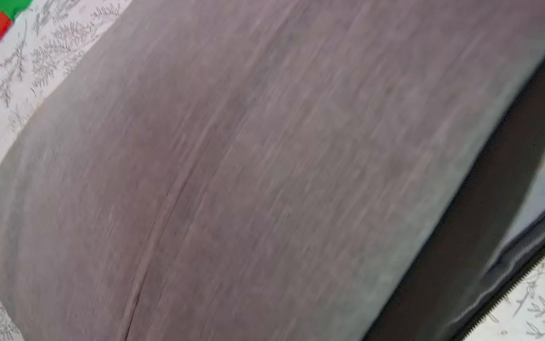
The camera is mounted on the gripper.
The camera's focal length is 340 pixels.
**Question:** Estimate the camera's range to point (412,116).
**Answer:** Measured from the camera, point (412,116) is 74 mm away.

**Question:** how far is it point (412,116) to point (427,80)
**Answer:** The Euclidean distance from point (412,116) to point (427,80) measures 8 mm.

**Question:** If you stretched a string from point (32,16) straight to point (63,310), how long would it be?
**Answer:** As the crow flies, point (32,16) to point (63,310) is 299 mm.

**Question:** Find which of point (499,281) and point (2,225) lies farther from the camera.
**Answer:** Seen from the camera, of point (499,281) and point (2,225) the further one is point (2,225).

**Question:** How far into the scene is point (427,80), counting from the camera?
**Answer:** The camera's distance to point (427,80) comes out to 74 mm.

**Question:** What is the direct line distance between point (152,190) and point (499,281)?
**Answer:** Measured point to point, point (152,190) and point (499,281) are 189 mm apart.

**Question:** Please report the distance between the lens and point (63,310).
**Answer:** The camera depth at point (63,310) is 172 mm.

